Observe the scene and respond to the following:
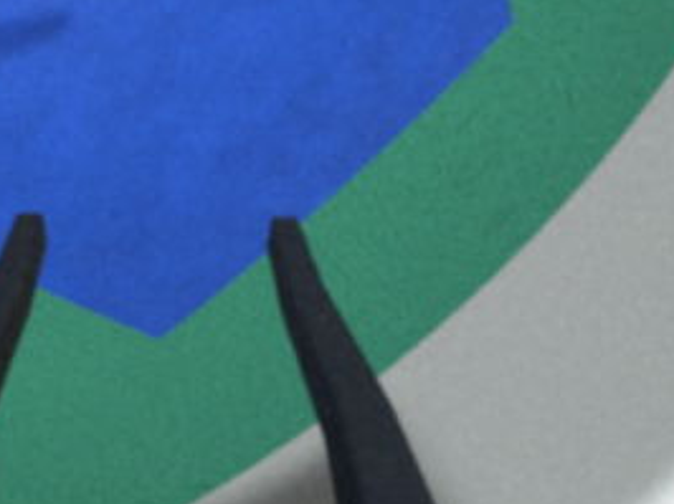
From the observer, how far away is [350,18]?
1.783 feet

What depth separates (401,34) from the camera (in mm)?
608

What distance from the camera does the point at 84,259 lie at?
55.6 cm

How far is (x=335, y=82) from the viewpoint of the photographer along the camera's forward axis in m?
0.596

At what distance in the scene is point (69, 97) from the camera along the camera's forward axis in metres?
0.410

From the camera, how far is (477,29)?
69.3 centimetres

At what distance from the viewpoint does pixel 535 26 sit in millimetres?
2459

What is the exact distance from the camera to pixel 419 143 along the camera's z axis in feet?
8.116
